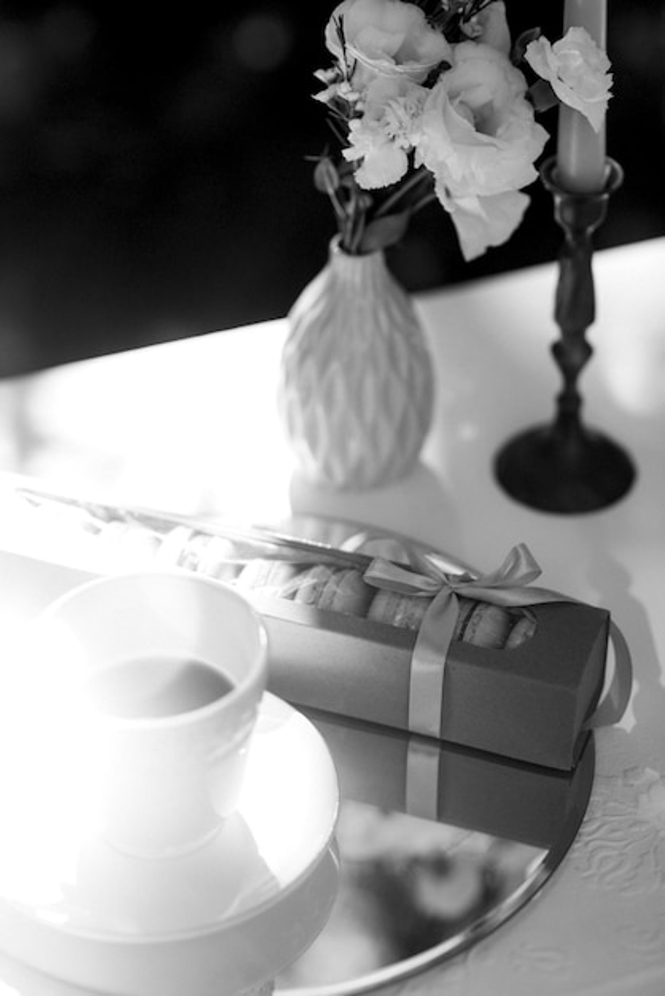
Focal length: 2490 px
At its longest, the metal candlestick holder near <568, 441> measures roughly 159 mm.
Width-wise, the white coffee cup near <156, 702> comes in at 76 mm.
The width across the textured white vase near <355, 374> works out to 65 mm.
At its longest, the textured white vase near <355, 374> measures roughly 109 mm.
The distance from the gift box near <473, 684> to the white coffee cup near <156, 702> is 120 mm.
